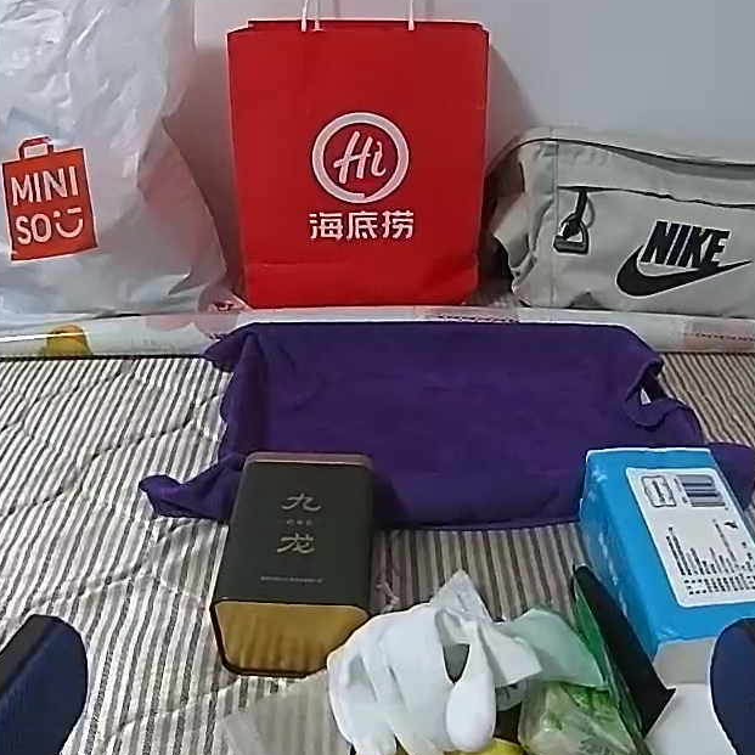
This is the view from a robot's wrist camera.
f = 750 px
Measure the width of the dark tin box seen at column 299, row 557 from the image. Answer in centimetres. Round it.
8 centimetres.

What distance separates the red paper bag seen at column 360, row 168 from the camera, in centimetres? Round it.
64 centimetres.

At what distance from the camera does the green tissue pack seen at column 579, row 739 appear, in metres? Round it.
0.30 metres.

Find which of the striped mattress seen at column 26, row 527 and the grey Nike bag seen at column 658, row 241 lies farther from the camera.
The grey Nike bag.

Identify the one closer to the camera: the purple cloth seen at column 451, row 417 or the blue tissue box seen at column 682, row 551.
The blue tissue box.

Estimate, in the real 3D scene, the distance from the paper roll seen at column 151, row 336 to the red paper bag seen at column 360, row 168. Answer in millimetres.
237 millimetres.

